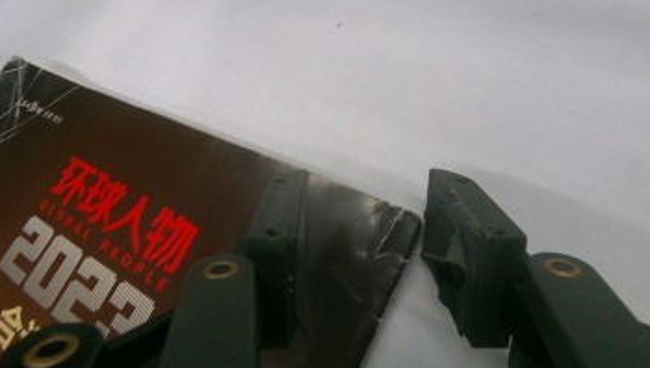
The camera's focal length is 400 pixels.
I want to know how far the surface at x=283, y=43 is from the surface at x=481, y=138. Measure in cm. 8.9 cm
Does the surface at x=476, y=337 fall at a range of less than 5 cm from the camera? True or false? false
quick q: the surface at x=541, y=23 under 8 cm from the cam? True or false? false
Camera-to-surface at x=474, y=266 range in cm? 7.4 cm
Tell me how far into the scene the surface at x=589, y=257 sits, measured from the camera. Measure in cm. 10.3 cm
What's the range from the camera to the surface at x=530, y=272 in cm? 6.8 cm
Give me the range from the camera to the surface at x=481, y=138. Measure in cm. 12.3 cm
distance camera the surface at x=283, y=43
Measure in cm. 16.4 cm
